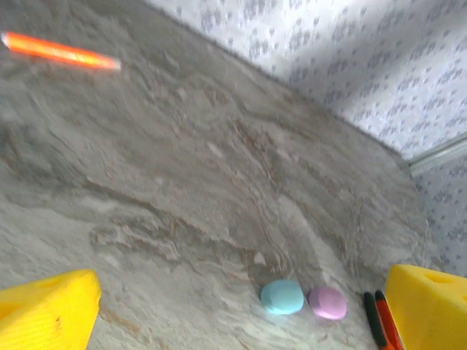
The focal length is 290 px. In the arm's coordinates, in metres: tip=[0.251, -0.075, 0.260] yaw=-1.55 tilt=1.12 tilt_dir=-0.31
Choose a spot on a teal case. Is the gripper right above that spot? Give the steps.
Teal case: pixel (282, 297)
Where the gripper would land: (93, 331)
Error right in the image ≈ 0.213 m
Error up in the image ≈ 0.049 m
Image right, in the arm's axes = (cos(yaw), sin(yaw)) = (cos(-1.55), sin(-1.55)) = (0.021, -1.000)
Image up, in the arm's axes = (-sin(yaw), cos(yaw)) = (1.000, 0.021)
Move = error right × image right + error up × image up = 0.213 × (0.021, -1.000) + 0.049 × (1.000, 0.021) = (0.053, -0.212) m
New position = tip + move = (0.251, -0.075) + (0.053, -0.212) = (0.304, -0.287) m
Length of the move = √(0.053² + (-0.212)²) = 0.219 m
Lined up (within 0.02 m)? 0.219 ≥ 0.02, so no
